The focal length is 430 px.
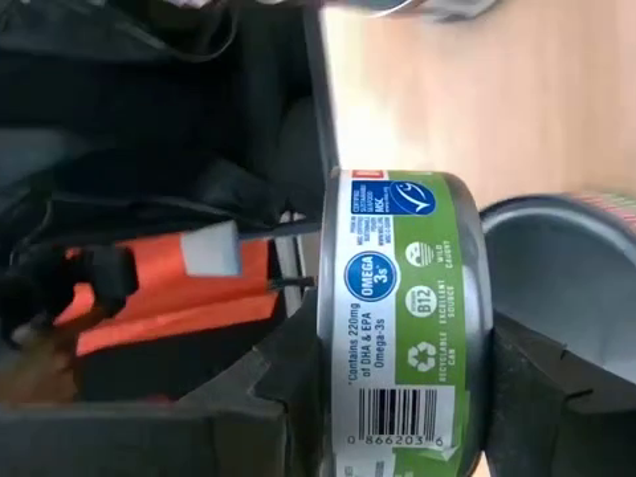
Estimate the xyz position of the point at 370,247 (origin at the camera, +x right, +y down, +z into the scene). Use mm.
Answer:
(11, 2, 86)

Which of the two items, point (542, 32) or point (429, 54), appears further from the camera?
point (429, 54)

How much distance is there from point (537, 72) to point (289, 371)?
14.5 cm

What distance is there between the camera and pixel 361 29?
23.6cm

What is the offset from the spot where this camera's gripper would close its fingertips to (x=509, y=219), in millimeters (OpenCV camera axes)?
(42, -25, 26)

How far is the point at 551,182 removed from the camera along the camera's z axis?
0.496 ft

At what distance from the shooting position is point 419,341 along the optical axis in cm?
8.0

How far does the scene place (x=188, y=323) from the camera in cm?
189.9

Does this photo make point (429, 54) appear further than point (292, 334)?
Yes

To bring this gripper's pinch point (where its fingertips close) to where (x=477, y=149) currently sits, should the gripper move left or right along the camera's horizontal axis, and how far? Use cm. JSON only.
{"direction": "right", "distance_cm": 4.9}

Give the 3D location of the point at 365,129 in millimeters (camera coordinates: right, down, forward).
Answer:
(28, -63, 245)

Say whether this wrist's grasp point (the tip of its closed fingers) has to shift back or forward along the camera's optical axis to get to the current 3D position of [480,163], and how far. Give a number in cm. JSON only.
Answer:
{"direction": "forward", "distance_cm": 7.1}

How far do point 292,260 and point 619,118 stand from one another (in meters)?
1.94

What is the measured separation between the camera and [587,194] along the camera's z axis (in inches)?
5.21

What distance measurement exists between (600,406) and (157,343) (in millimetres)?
2017

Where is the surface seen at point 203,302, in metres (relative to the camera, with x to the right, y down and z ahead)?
(-0.491, 0.279, 1.903)

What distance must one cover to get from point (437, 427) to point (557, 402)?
2.7 centimetres

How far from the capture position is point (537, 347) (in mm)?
72

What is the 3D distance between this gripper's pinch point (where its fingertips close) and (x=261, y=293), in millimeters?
1928

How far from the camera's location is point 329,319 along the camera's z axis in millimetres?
82

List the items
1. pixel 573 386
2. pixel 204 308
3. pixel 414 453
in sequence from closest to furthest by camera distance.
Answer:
pixel 573 386 → pixel 414 453 → pixel 204 308

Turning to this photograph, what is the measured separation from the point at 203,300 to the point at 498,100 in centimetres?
185.1

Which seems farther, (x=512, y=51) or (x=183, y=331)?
(x=183, y=331)

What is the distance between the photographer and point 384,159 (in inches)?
9.19

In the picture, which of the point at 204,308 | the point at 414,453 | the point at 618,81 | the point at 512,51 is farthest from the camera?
the point at 204,308

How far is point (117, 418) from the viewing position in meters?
0.04

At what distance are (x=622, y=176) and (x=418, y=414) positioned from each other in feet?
0.36
